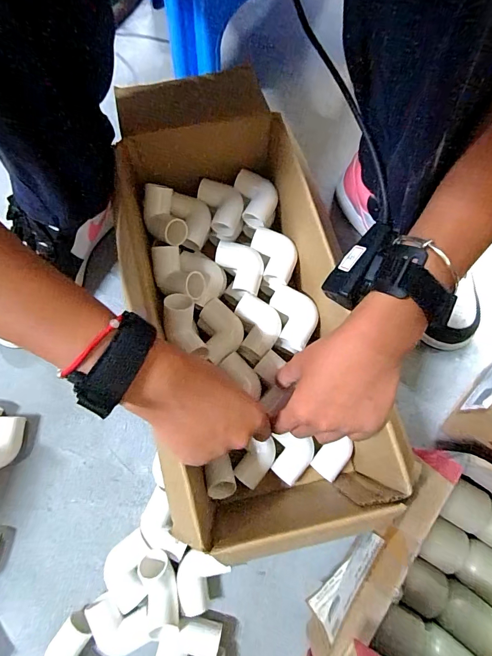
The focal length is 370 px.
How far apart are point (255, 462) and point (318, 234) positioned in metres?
0.235

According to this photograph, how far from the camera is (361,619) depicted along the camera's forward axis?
0.285 m

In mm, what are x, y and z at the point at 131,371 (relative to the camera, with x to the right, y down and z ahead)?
(-71, 27, 233)

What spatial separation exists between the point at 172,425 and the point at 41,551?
0.276 metres

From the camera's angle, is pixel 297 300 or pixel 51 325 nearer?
pixel 51 325

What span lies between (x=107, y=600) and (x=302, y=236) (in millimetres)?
414

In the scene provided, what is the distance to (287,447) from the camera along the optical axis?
39.9 cm

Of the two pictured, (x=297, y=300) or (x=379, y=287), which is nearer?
(x=379, y=287)

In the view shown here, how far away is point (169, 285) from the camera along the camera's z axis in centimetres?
38.9

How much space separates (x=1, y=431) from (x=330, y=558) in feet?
1.234

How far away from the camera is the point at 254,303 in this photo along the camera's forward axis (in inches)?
15.81

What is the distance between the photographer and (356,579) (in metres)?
0.325

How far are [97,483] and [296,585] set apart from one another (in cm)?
23.8

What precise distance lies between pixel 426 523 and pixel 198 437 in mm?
196

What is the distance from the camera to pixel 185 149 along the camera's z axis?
396mm

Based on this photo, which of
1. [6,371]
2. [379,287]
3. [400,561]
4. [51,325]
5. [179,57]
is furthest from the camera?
[179,57]

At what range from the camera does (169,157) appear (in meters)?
0.398

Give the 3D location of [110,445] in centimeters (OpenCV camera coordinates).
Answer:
(-15.4, 13.3, 42.3)

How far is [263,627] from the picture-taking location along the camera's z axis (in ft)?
1.239

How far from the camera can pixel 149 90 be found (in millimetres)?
390

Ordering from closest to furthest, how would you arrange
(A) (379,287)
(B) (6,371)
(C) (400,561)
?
(A) (379,287) < (C) (400,561) < (B) (6,371)

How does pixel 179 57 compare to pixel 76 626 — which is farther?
pixel 179 57

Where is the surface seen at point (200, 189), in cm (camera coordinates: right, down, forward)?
(-5.2, -15.8, 42.7)
